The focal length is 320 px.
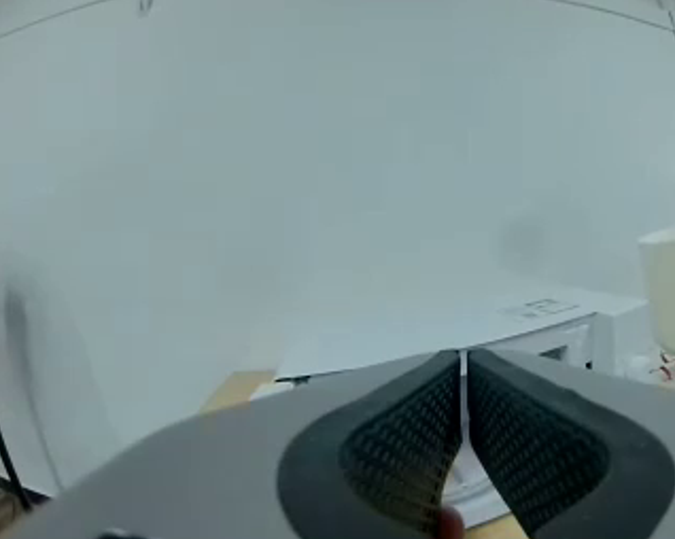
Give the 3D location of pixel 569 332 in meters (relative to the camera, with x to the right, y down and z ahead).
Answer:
(0.245, 0.082, 0.294)

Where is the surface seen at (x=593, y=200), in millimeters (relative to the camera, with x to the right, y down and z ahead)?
(919, -222, 900)

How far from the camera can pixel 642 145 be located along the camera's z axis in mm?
852

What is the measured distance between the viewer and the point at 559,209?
0.92m

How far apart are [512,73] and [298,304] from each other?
1082 mm

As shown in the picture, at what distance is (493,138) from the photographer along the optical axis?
916 millimetres

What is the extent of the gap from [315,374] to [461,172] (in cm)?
85.8

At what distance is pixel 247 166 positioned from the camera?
38.73 inches

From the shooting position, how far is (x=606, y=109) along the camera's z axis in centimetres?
85.5

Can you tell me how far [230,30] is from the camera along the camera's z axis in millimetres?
951

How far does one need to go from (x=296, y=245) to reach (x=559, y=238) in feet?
2.88

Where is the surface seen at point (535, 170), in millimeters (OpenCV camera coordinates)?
(666, -326, 912)

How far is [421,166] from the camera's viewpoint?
0.94 metres

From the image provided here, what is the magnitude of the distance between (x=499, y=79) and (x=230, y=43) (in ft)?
3.13

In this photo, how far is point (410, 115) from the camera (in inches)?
36.72

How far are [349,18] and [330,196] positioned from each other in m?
0.64

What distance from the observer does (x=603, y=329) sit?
0.28 m

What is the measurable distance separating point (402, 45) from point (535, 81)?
1.720ft
